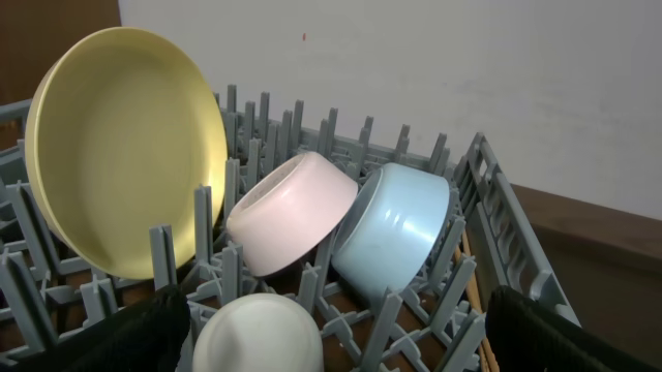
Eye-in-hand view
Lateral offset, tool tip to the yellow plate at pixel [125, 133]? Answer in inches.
left 6.1
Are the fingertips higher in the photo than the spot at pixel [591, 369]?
yes
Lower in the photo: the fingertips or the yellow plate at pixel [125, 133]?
the fingertips
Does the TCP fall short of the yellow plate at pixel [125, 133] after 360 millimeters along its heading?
no
